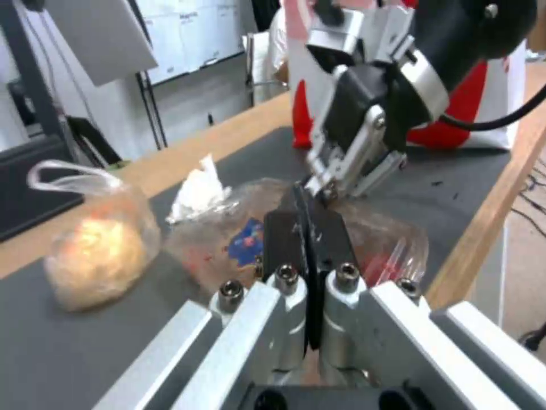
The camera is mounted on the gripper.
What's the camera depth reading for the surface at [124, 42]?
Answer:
146 cm
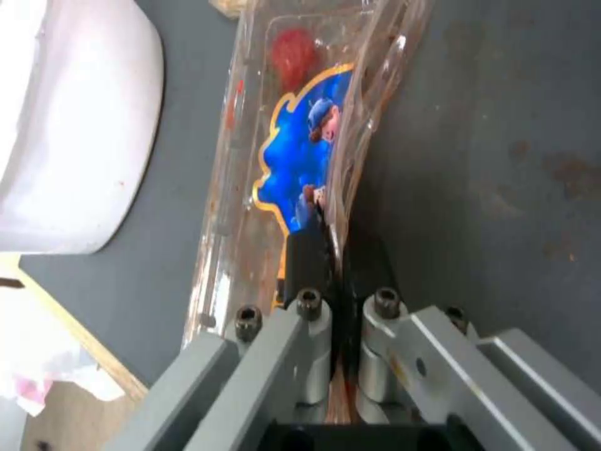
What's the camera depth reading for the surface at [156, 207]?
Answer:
23 cm
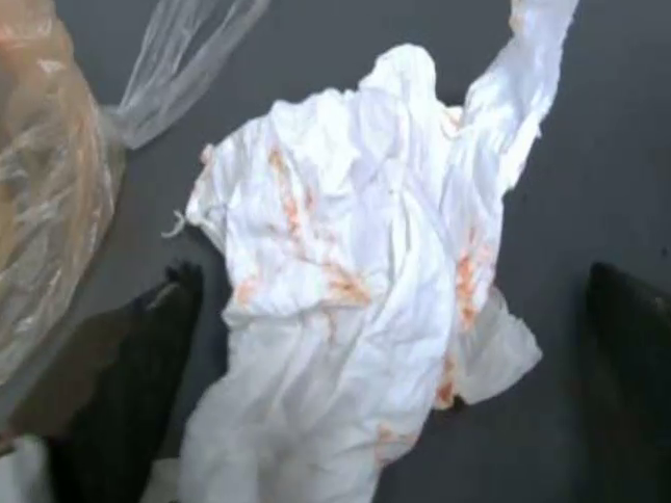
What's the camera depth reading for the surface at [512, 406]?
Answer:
10 cm
